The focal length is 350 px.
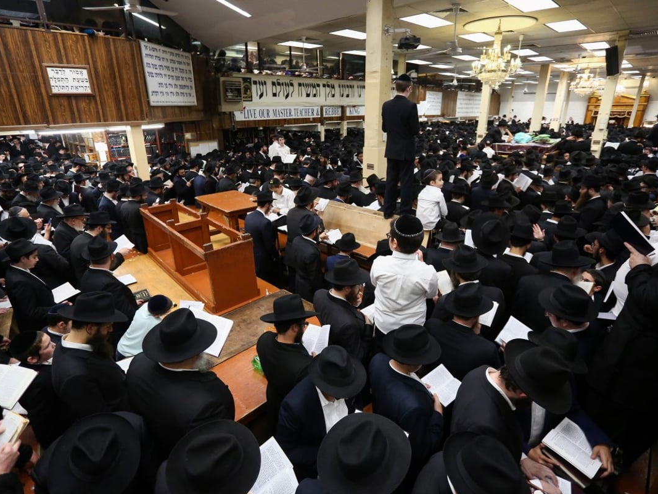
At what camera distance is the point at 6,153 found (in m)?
12.0

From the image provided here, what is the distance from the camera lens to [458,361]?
8.76ft

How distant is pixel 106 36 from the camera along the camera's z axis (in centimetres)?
807

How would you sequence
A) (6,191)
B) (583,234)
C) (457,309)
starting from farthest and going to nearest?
1. (6,191)
2. (583,234)
3. (457,309)

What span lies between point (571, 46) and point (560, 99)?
766cm

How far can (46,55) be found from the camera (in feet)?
23.9

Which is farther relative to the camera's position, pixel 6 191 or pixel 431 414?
pixel 6 191

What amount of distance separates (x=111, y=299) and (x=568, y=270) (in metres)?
3.98

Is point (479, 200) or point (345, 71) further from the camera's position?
point (345, 71)

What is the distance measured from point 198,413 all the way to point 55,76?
341 inches

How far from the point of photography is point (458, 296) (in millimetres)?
2671

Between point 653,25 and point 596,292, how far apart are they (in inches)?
474

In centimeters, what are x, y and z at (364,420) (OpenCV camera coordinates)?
(17, 83, 167)

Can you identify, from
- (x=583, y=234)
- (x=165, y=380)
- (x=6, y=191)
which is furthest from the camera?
(x=6, y=191)

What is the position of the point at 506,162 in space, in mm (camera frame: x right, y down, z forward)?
(4229, -2015, 8214)

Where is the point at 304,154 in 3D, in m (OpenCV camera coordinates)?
(-0.80, -3.14, 11.76)

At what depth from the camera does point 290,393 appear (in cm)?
221

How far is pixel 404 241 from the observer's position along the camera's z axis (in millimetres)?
2993

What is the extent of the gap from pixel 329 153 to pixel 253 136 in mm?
5517

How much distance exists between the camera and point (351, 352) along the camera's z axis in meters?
3.07

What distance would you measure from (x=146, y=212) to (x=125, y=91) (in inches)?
198

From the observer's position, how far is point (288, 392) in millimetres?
2495

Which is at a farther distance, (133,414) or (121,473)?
(133,414)
